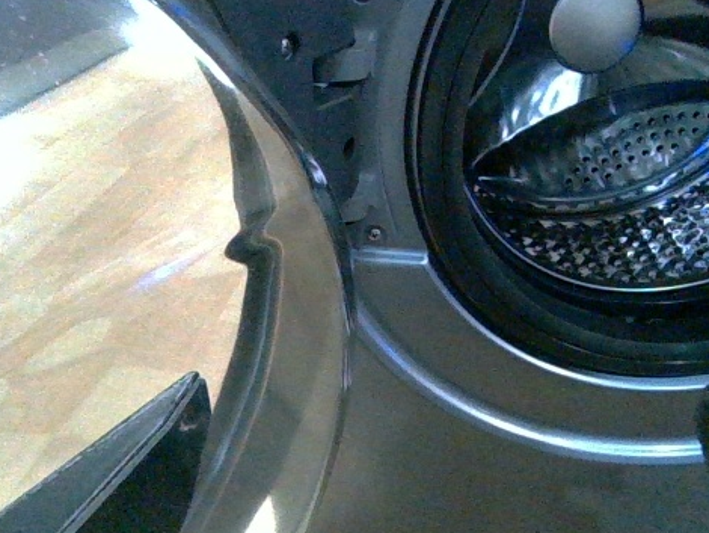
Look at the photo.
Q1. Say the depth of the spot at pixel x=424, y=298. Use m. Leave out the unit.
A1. 0.434

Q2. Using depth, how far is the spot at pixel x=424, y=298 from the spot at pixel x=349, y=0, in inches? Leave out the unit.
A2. 8.1

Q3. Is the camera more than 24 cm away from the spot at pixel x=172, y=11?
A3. no

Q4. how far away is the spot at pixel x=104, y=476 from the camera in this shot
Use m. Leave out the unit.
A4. 0.073

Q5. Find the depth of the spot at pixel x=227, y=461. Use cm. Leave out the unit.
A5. 27.8

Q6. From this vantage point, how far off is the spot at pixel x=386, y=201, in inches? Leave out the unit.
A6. 15.6

